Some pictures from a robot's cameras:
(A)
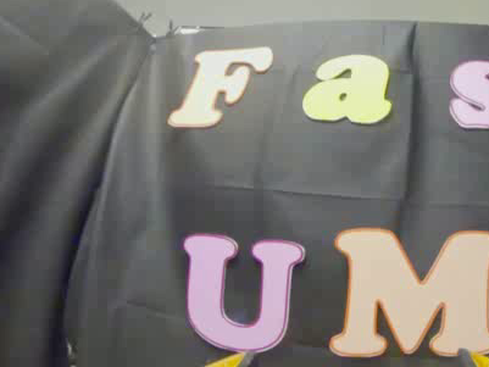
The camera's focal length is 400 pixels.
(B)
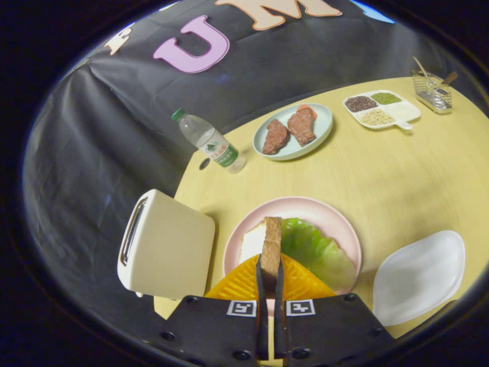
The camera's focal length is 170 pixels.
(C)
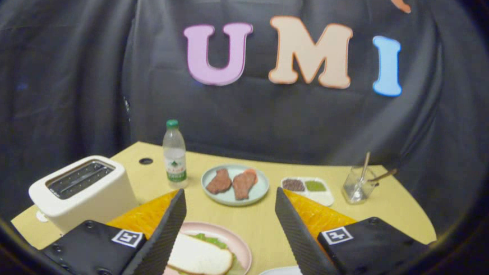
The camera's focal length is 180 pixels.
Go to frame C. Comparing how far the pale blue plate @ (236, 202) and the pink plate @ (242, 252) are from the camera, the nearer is the pink plate.
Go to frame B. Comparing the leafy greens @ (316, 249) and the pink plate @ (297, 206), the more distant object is the pink plate.
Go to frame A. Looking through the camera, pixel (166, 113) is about 121.2 centimeters away.
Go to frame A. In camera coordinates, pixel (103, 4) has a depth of 123.3 centimeters.
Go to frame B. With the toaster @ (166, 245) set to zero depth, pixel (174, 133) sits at 50.6 centimeters.
